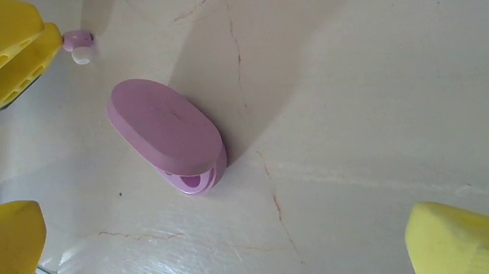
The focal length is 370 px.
The oval purple charging case at column 171, row 133: left or right of the hand?
[A] left
[B] right
[A]
